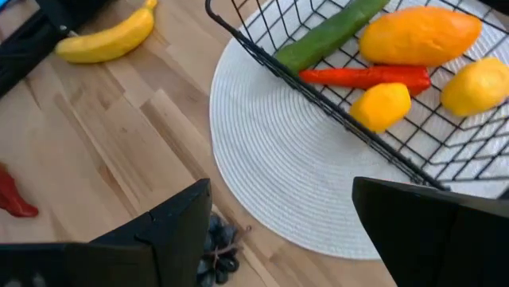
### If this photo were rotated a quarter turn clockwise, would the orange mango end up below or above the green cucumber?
below

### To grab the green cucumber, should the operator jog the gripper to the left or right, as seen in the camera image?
right

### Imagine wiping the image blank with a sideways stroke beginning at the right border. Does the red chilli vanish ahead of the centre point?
yes

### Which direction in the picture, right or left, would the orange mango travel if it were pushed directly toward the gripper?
left

